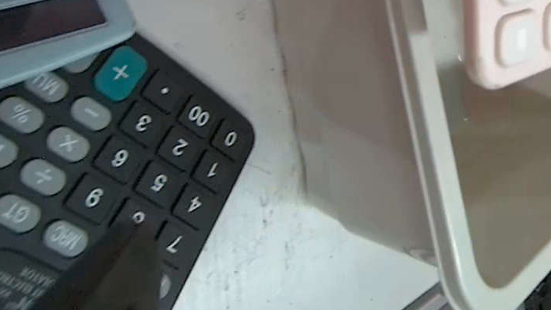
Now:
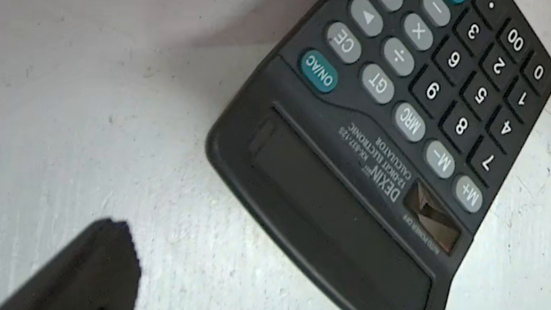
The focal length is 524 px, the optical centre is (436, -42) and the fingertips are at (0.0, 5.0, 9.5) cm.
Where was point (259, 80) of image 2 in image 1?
out of view
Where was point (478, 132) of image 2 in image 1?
[160, 219]
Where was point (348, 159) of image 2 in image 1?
out of view
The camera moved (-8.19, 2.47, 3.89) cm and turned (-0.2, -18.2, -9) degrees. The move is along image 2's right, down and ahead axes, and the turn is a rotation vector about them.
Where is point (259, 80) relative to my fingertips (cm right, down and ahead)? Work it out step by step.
Same point in image 1: out of view, so can't triangulate
Depth by eye: about 18.5 cm
Right of the camera: about -6.3 cm
Down from the camera: about 4.1 cm
Offset = (right, down, depth) - fingertips = (-6.3, 4.1, 18.5) - (0.0, 5.0, 9.5) = (-6.3, -0.9, 9.0) cm
Between the fingers? no
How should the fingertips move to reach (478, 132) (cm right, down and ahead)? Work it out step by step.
Same point in image 1: (160, 219)
Lens distortion: small
Corrected for the turn = (160, 219) rotated by (0.2, 18.2, 9) degrees = (316, 159)
Shift in x = 316 - 478 = -162 px
Pixels from centre = 316 - 436 = -120 px
Depth = (focal length * move right - pixels from centre * move ahead) / shift = (524 * (-8.19) - (-120) * 3.89) / (-162) = (-4291.56 - (-466.8)) / (-162) = -3824.76 / (-162) = 23.6 cm
Right of the camera: about 1.9 cm
Down from the camera: about 7.3 cm
Offset = (right, down, depth) - fingertips = (1.9, 7.3, 23.6) - (0.0, 5.0, 9.5) = (1.9, 2.3, 14.1) cm
Between the fingers? no
